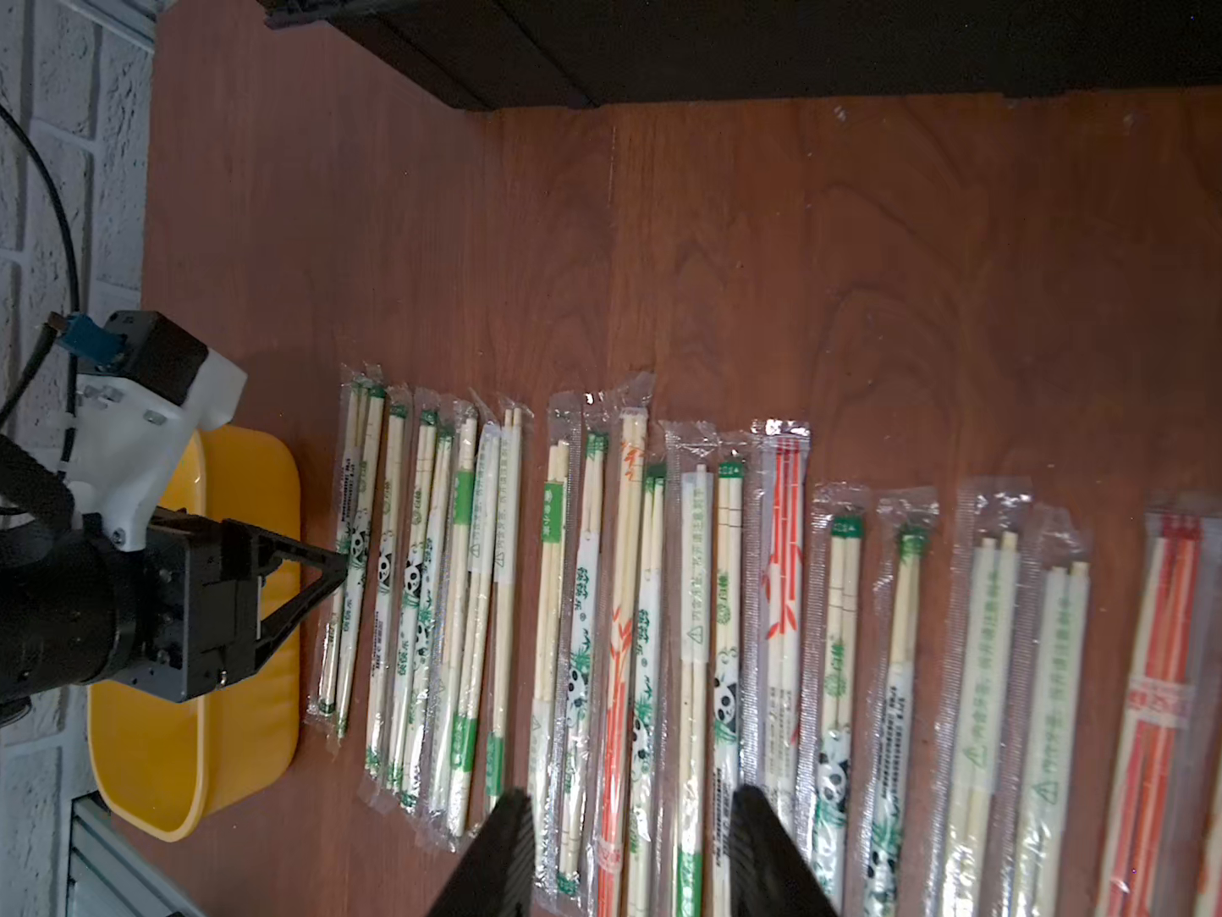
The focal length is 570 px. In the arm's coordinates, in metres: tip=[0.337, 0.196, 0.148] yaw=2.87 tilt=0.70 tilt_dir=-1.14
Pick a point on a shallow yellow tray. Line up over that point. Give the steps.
Shallow yellow tray: at (214, 746)
Going straight down, the gripper lands at: (820, 667)
Error right in the picture ≈ -0.316 m
Error up in the picture ≈ -0.064 m
Picture right, in the arm's axes = (cos(yaw), sin(yaw)) = (cos(2.87), sin(2.87)) = (-0.963, 0.268)
Picture up, in the arm's axes = (-sin(yaw), cos(yaw)) = (-0.268, -0.963)
Move = error right · picture right + error up · picture up = -0.316 · (-0.963, 0.268) + (-0.064) · (-0.268, -0.963) = (0.321, -0.023) m
Target = tip + move = (0.337, 0.196) + (0.321, -0.023) = (0.658, 0.173) m
Distance to move = √(0.321² + (-0.023)²) = 0.322 m
Already lined up (within 0.02 m)? 0.322 ≥ 0.02, so no
